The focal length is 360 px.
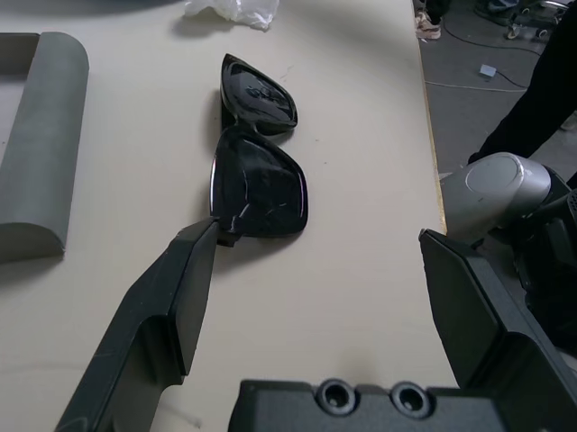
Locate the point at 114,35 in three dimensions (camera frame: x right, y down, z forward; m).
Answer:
(-0.142, -0.148, 0.286)

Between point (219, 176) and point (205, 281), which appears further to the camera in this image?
point (219, 176)

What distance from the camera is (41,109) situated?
18.7 centimetres

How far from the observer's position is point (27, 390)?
0.436 feet

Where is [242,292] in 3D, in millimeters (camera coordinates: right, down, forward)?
(-22, 36, 167)

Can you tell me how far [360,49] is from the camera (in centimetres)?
32.1

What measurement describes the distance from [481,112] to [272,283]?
170.6cm

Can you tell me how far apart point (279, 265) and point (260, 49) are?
8.22 inches

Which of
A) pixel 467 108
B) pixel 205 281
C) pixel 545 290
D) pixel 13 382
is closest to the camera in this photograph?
pixel 205 281

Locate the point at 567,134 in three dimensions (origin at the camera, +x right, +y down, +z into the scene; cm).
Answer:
(126.9, -37.7, 159.7)

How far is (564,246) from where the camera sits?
1.072 feet

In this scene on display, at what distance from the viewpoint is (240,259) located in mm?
178

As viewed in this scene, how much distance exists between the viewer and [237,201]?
177 mm

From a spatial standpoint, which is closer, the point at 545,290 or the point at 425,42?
the point at 545,290

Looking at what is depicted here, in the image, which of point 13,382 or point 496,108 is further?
point 496,108

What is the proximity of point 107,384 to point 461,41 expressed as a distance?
235.8 cm

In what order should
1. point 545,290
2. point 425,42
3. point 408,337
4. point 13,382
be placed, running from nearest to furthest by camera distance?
point 13,382, point 408,337, point 545,290, point 425,42

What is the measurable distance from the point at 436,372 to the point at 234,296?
0.316ft

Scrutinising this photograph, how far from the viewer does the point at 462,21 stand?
211.2 centimetres

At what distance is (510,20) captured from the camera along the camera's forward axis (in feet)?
6.669

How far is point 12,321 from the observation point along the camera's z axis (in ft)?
0.482

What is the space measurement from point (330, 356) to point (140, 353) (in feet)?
0.324

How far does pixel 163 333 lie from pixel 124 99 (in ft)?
0.685
